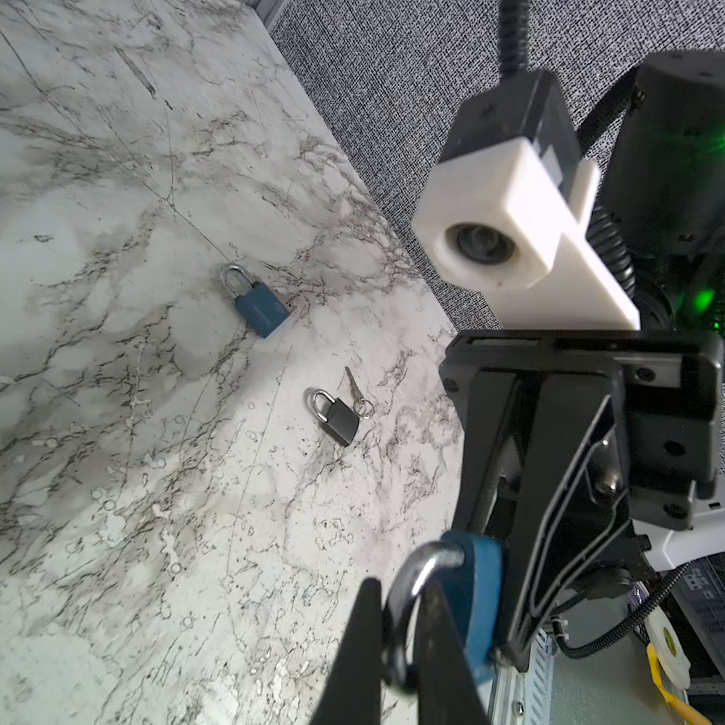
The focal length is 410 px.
- How much left-right adjustment before the fingers are lined up with the blue padlock located at 256,306, in inches? Tell me briefly.
- Probably 4.3 inches left.
- Forward distance along the gripper's pointing direction, fingertips to the black padlock located at 337,421, in inches? Tell me briefly.
- 9.1 inches or so.
- Which side would I find the black padlock located at 337,421 on relative to my fingers, left or right? Tell me briefly.
- Confirmed: left.
- how far forward along the approach axis is the blue padlock located at 256,306 relative to the finger tips
(Unit: inches) Tell me briefly.
- Roughly 10.1 inches.
